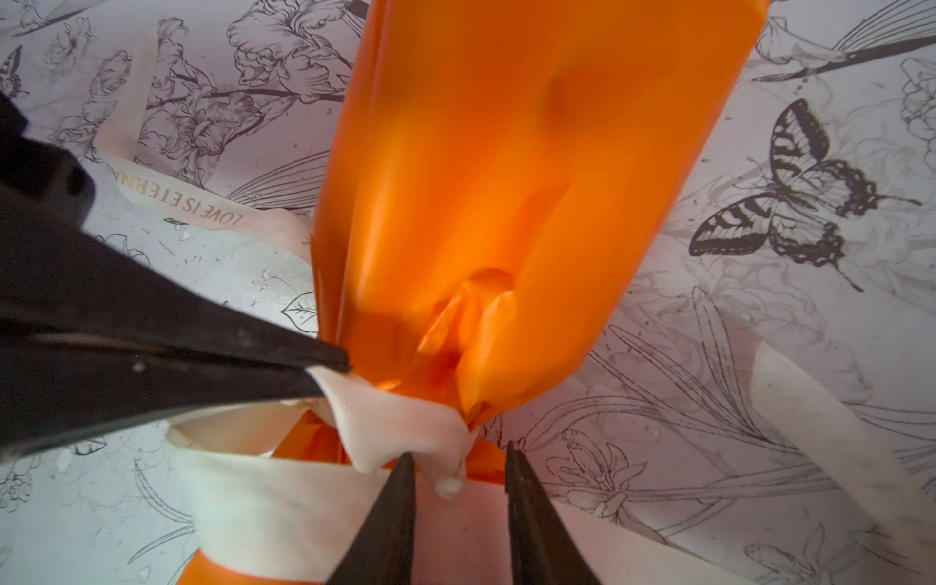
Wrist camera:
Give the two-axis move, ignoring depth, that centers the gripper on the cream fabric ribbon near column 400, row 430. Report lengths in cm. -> 1.5 centimeters to the left, 1.4 centimeters up
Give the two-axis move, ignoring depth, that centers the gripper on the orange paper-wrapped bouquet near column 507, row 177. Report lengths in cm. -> 1.5 centimeters to the right, 7.1 centimeters up
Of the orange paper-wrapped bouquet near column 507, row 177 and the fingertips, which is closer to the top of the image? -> the orange paper-wrapped bouquet near column 507, row 177
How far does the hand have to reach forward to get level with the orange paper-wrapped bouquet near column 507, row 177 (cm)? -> about 3.2 centimeters
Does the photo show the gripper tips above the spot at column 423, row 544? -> yes
